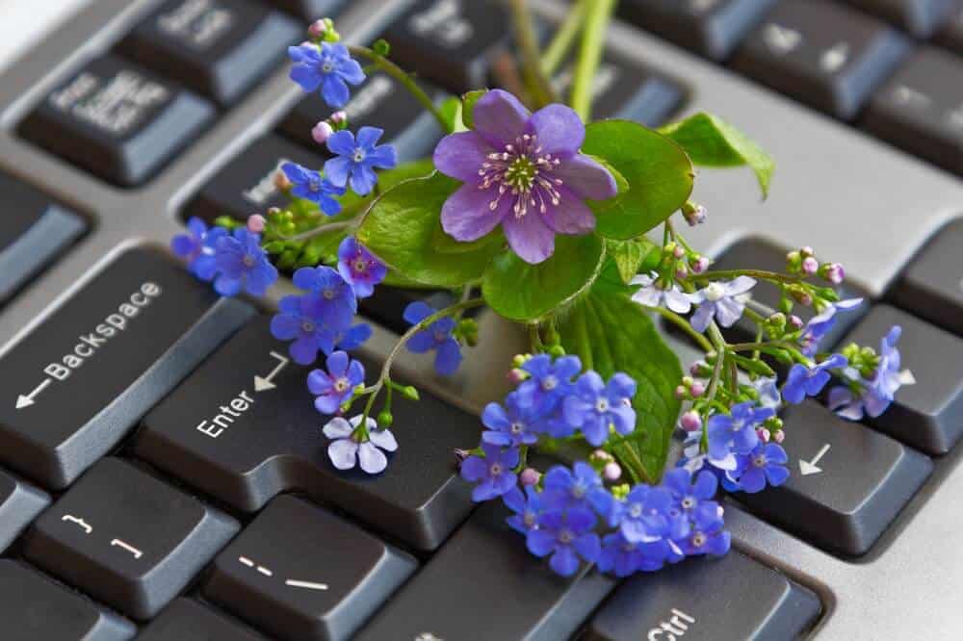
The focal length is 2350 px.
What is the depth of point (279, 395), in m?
0.283
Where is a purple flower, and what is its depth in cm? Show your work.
Pixel: (521, 176)
Edges: (436, 147), (610, 197)
Size in pixels = sqrt((610 - 436)**2 + (197 - 147)**2) = 181 px
Actual size ~ 2.0 cm
Distance = focal length * actual size / size in pixels = 2350 * 2.0 / 181 = 26.0 cm
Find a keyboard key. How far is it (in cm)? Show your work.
Pixel: (296, 448)
Edges: (160, 404), (469, 488)
Size in pixels = sqrt((469 - 160)**2 + (488 - 404)**2) = 320 px
Actual size ~ 3.8 cm
Distance = focal length * actual size / size in pixels = 2350 * 3.8 / 320 = 27.9 cm
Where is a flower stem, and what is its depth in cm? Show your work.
Pixel: (403, 81)
Edges: (354, 44), (451, 129)
Size in pixels = sqrt((451 - 354)**2 + (129 - 44)**2) = 129 px
Actual size ~ 1.5 cm
Distance = focal length * actual size / size in pixels = 2350 * 1.5 / 129 = 27.3 cm
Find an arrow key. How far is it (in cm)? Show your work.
Pixel: (839, 481)
Edges: (735, 495), (931, 470)
Size in pixels = sqrt((931 - 735)**2 + (495 - 470)**2) = 198 px
Actual size ~ 2.3 cm
Distance = focal length * actual size / size in pixels = 2350 * 2.3 / 198 = 27.3 cm
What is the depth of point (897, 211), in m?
0.310
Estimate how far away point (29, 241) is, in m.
0.302
